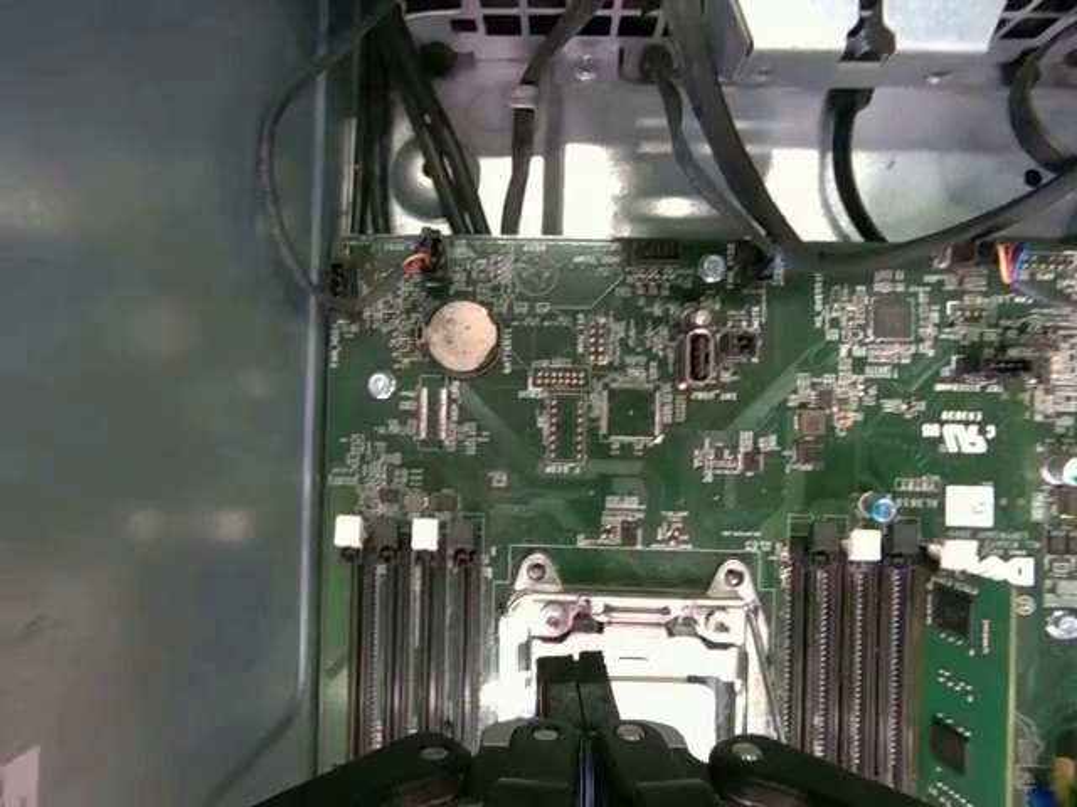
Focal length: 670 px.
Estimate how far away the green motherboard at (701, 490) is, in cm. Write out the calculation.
Actual size: about 14.1 cm
Endpoints: (697, 746), (706, 242)
Apparent size = sqrt((706 - 697)^2 + (746 - 242)^2) = 504 px
Distance from the camera = focal length * actual size / apparent size = 670 * 14.1 / 504 = 18.7 cm
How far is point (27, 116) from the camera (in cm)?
9.0
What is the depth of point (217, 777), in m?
0.141
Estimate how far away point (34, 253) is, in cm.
9.1
